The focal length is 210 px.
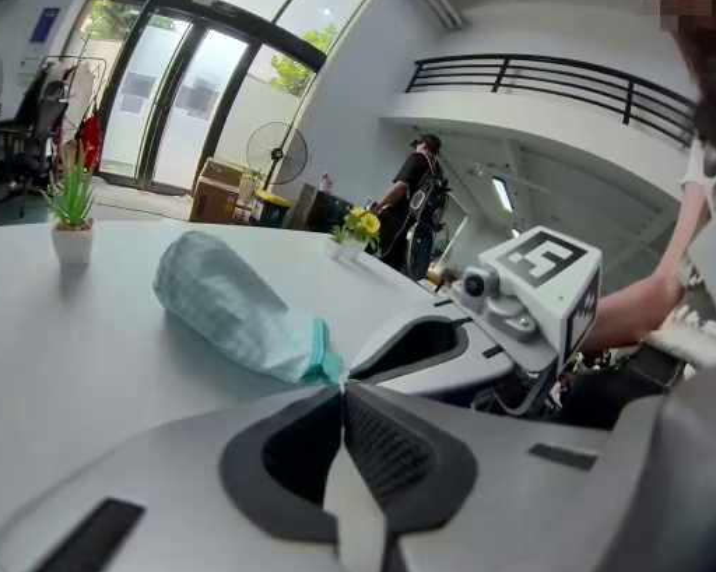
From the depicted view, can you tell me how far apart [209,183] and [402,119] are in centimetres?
289.2

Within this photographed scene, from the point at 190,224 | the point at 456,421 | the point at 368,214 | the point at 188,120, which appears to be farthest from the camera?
the point at 188,120

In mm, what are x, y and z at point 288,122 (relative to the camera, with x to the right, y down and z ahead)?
(-949, -2354, 2447)

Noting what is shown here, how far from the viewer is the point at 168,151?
180.2 cm

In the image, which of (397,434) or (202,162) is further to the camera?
(202,162)

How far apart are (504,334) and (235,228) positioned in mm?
523

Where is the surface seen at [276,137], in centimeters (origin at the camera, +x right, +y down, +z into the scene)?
(-104.7, -196.7, 229.7)

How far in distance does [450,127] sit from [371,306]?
3.062m

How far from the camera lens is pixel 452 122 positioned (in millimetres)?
2136

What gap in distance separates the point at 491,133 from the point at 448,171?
7.893ft

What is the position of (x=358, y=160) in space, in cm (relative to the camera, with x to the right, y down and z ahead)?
(3.8, -202.7, 308.6)

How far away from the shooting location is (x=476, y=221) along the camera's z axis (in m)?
5.354

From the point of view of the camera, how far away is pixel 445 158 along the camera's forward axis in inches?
147.98

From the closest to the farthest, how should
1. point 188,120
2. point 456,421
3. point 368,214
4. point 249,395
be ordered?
point 456,421 < point 249,395 < point 368,214 < point 188,120

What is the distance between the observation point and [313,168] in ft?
9.132

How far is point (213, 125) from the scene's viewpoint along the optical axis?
76.25 inches

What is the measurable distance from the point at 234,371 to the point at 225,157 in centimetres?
326.3

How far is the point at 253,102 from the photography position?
80.91 inches

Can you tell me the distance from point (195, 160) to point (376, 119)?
2.769 m

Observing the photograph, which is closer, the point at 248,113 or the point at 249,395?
the point at 249,395

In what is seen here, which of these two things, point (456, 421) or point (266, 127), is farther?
point (266, 127)

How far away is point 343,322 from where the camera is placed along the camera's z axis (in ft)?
1.067

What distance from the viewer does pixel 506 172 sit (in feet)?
9.174
